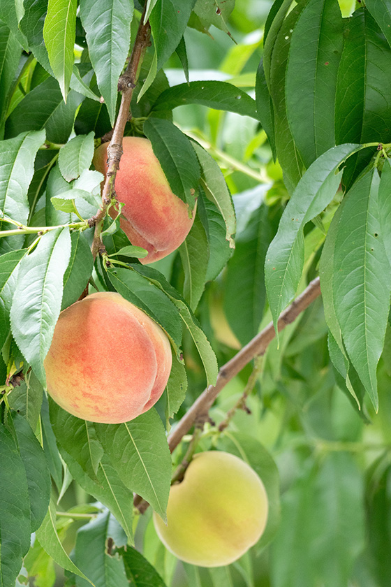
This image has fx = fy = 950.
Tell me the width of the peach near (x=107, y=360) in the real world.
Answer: Approx. 70 mm.
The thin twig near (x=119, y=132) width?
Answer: Approx. 6 mm.
